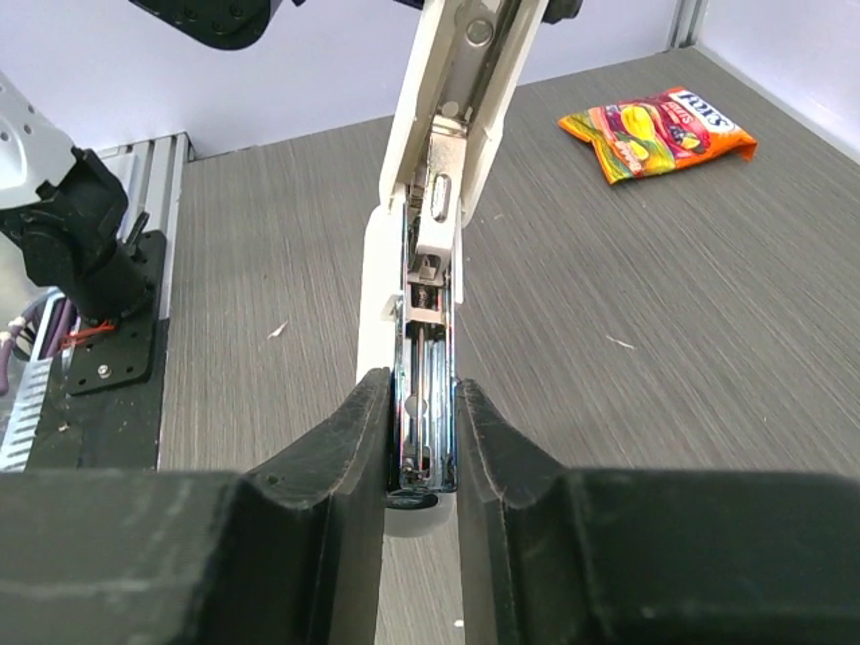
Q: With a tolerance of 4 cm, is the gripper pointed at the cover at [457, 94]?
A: No.
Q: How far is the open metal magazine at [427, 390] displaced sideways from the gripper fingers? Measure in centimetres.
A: 0.2 cm to the right.
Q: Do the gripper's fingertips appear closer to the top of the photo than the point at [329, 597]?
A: Yes.
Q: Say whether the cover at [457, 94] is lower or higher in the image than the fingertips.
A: Higher.
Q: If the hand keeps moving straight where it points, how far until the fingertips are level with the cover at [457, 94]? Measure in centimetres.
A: 6.0 cm.
